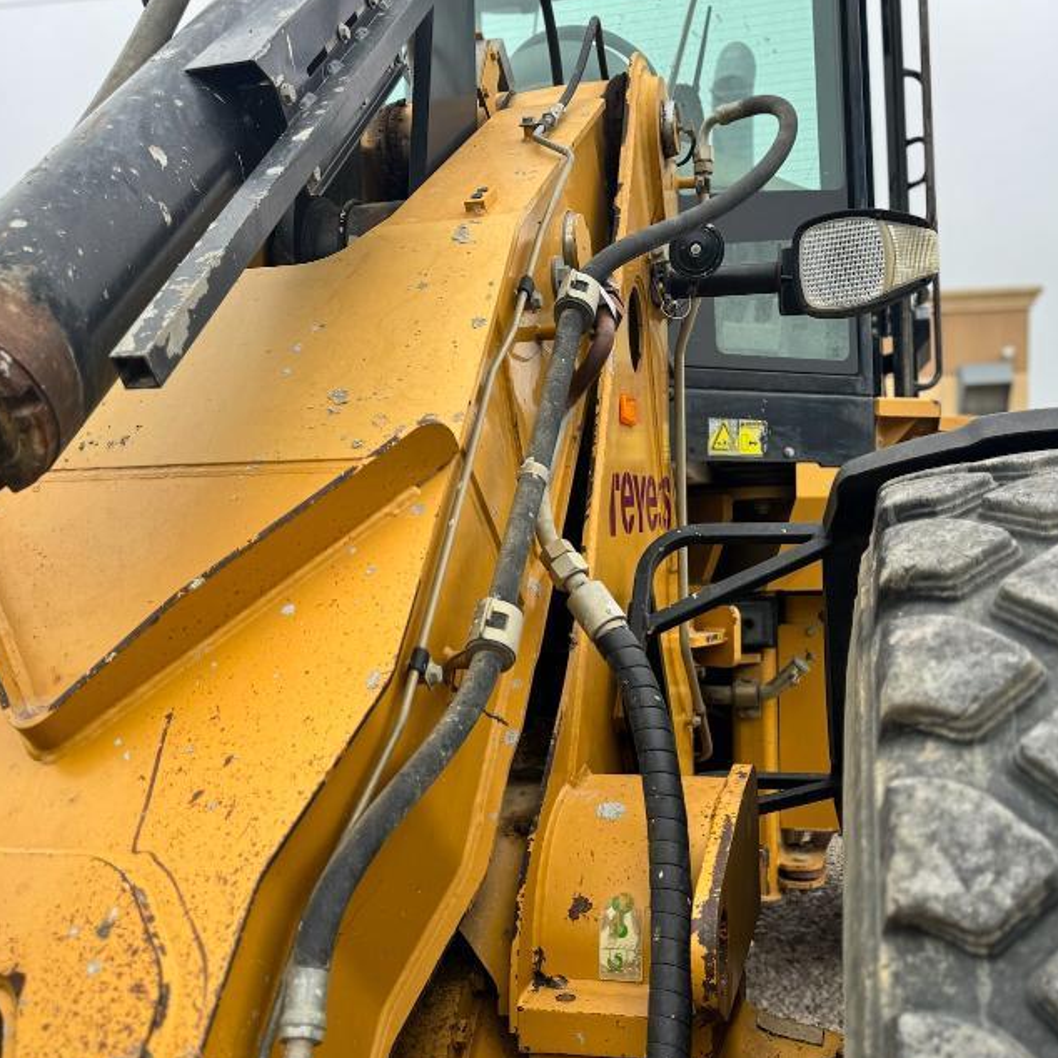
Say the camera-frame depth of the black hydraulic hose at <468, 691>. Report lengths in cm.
187 centimetres
